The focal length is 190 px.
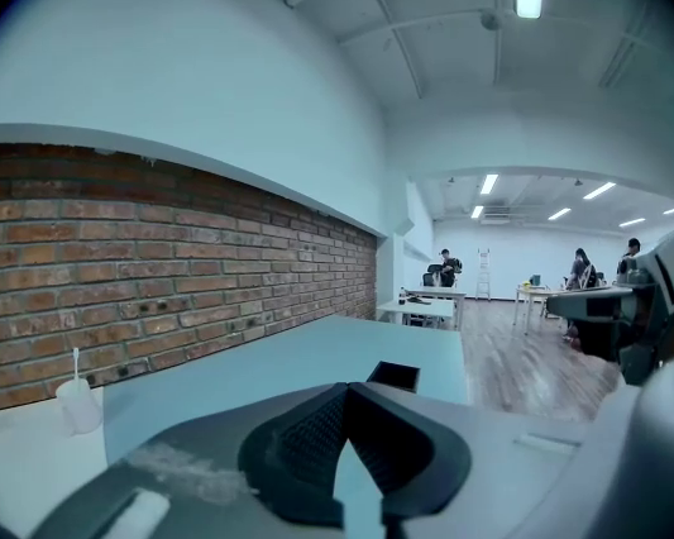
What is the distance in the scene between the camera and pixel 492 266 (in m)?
4.480

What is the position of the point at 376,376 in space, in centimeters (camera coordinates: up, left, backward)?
(-20.4, -7.5, -32.9)

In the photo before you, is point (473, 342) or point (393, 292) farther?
point (473, 342)

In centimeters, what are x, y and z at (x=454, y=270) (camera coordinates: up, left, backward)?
(1.8, -249.7, -369.2)

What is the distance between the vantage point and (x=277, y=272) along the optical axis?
0.871 metres

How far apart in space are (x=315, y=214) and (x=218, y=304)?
28.63 inches

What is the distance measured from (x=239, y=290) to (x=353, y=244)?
38.72 inches

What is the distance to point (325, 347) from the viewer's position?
2.306 feet

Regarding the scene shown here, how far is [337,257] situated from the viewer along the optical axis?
1303 millimetres

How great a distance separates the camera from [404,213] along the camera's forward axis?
1738mm

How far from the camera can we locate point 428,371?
0.497m

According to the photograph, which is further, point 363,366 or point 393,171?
point 393,171

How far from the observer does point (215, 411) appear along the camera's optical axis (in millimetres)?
310

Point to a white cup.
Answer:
(79,404)

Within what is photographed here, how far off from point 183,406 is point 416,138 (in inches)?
97.07

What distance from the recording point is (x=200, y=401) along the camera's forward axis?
332mm

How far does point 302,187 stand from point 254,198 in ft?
0.702

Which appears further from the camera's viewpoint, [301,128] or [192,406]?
[301,128]
